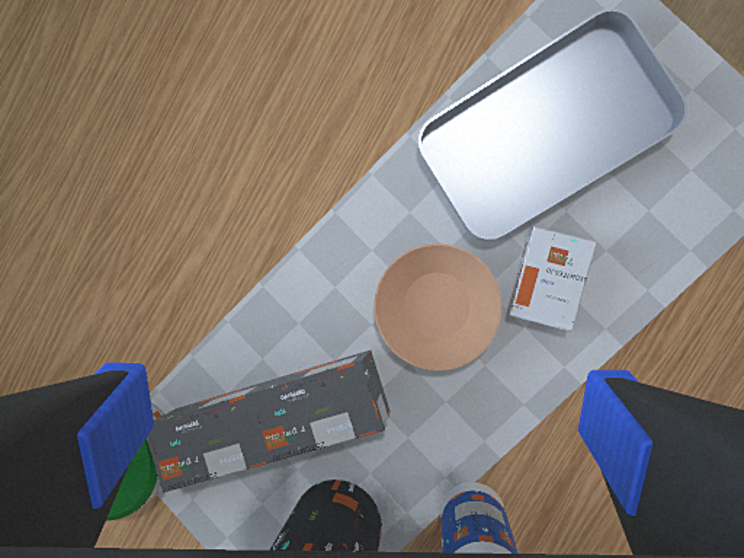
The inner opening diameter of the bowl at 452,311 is 3.3 inches.
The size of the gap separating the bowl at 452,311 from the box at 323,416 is 0.6 inches.
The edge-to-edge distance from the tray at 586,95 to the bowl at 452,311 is 0.5 inches.
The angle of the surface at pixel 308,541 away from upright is 0°.
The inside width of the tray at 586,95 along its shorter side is 3.6 inches.
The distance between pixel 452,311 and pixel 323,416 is 4.5 inches.
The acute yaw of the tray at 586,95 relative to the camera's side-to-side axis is 31°.
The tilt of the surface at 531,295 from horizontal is 0°.
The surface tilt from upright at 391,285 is 45°.
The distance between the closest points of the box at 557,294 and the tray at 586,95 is 0.2 inches.
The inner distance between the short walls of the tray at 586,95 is 6.2 inches.
